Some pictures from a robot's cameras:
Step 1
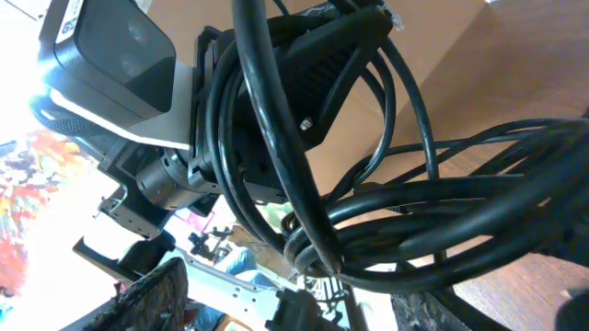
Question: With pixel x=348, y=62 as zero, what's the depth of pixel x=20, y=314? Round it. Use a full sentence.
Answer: Along the optical axis, pixel x=20, y=314 lies beyond pixel x=348, y=62 by 251 cm.

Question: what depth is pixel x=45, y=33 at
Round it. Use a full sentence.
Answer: Looking through the camera, pixel x=45, y=33 is about 11 cm away.

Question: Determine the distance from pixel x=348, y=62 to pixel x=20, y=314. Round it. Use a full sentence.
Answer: In the real scene, pixel x=348, y=62 and pixel x=20, y=314 are separated by 377 cm, point to point.

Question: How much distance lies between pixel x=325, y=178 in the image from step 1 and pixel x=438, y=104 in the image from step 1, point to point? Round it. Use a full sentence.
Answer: The direct distance between pixel x=325, y=178 in the image from step 1 and pixel x=438, y=104 in the image from step 1 works out to 41 cm.

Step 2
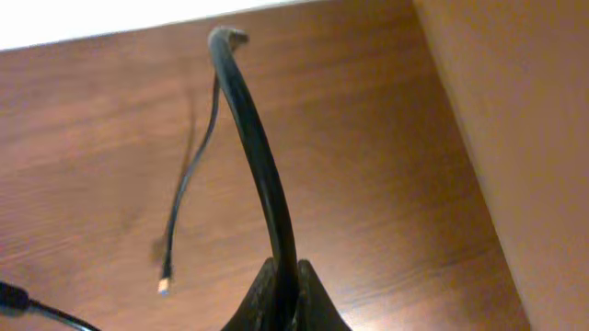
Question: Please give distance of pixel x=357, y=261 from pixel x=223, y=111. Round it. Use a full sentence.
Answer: distance from pixel x=357, y=261 to pixel x=223, y=111 is roughly 26 cm

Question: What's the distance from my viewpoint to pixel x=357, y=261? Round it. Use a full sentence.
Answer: The camera sees pixel x=357, y=261 at a depth of 38 cm.

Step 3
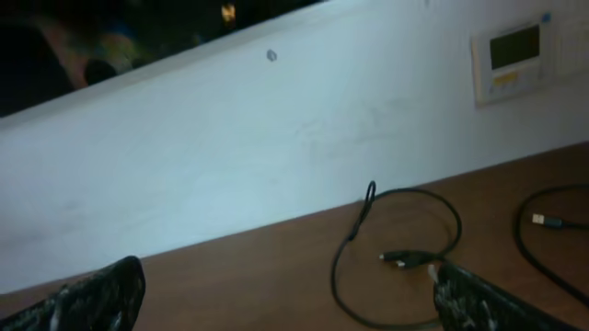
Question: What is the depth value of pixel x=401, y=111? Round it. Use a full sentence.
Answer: Along the camera's viewing axis, pixel x=401, y=111 is 57 cm out.

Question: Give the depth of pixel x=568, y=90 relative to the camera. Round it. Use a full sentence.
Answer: Relative to the camera, pixel x=568, y=90 sits at a depth of 55 cm.

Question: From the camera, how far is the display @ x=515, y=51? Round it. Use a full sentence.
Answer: The display @ x=515, y=51 has a depth from the camera of 52 cm.

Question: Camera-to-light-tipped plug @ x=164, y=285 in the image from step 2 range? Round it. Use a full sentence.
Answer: The distance between the camera and the light-tipped plug @ x=164, y=285 in the image from step 2 comes out to 34 cm.

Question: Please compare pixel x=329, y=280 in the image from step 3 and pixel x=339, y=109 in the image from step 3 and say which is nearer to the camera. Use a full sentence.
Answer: Of pixel x=329, y=280 in the image from step 3 and pixel x=339, y=109 in the image from step 3, the lower depth value goes to pixel x=329, y=280 in the image from step 3.

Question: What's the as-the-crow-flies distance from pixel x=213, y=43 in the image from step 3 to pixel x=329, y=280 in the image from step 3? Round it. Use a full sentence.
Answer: The distance separating pixel x=213, y=43 in the image from step 3 and pixel x=329, y=280 in the image from step 3 is roughly 45 cm.

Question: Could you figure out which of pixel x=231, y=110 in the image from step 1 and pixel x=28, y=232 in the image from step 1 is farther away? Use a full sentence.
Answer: Between pixel x=231, y=110 in the image from step 1 and pixel x=28, y=232 in the image from step 1, the one lying at greater depth is pixel x=28, y=232 in the image from step 1.

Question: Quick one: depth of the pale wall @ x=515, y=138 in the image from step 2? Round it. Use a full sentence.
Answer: Seen from the camera, the pale wall @ x=515, y=138 in the image from step 2 lies at a depth of 36 cm.

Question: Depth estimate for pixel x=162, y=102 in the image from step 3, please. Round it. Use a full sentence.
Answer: Pixel x=162, y=102 in the image from step 3 lies at roughly 58 cm from the camera.

